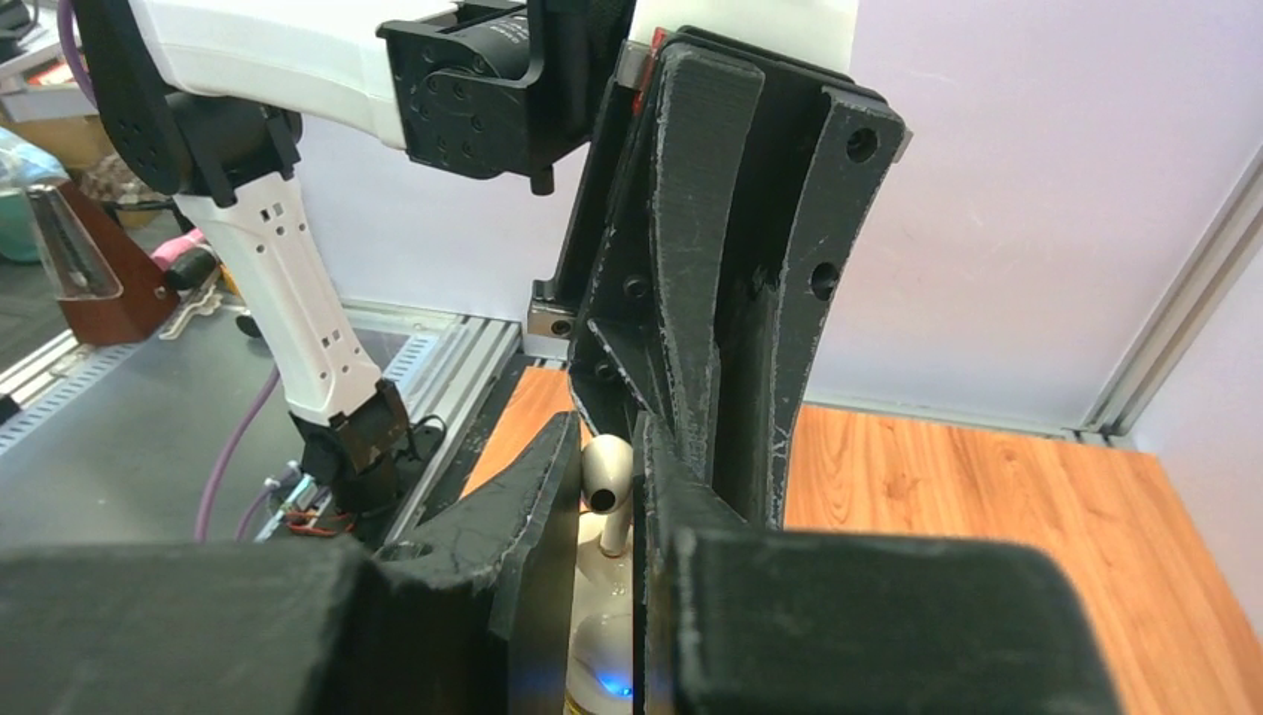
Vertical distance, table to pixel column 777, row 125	46.2 cm.
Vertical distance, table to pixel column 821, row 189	45.2 cm.
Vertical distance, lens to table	51.7 cm.
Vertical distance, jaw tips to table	40.8 cm.
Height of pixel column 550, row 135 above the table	42.4 cm.
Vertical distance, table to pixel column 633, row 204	44.4 cm.
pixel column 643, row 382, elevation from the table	40.7 cm.
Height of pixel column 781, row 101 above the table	46.8 cm.
